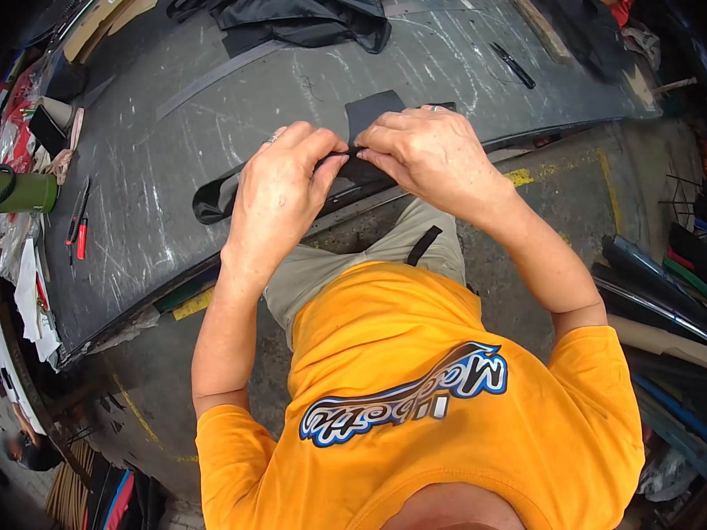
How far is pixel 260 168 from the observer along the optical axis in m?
0.192

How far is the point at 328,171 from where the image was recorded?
23.8 centimetres

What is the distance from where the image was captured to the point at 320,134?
0.204 m

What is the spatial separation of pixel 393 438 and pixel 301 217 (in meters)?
0.195

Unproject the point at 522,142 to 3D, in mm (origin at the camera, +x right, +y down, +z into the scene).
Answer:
(752, -562, 955)

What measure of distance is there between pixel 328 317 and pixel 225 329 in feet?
0.467

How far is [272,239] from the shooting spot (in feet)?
0.692

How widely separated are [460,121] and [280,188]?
160 millimetres

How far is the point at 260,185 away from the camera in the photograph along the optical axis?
0.641ft

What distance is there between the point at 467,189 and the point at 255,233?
6.99 inches

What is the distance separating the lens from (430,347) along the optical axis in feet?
0.937

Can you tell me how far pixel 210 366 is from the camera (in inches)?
10.57

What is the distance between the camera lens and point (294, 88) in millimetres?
314

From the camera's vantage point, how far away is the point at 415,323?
0.303m

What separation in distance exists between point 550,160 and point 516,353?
1.456 meters

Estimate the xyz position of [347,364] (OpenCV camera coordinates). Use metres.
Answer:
(-0.007, 0.113, 0.297)

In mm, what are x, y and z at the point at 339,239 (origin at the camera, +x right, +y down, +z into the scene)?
(-62, -115, 1229)
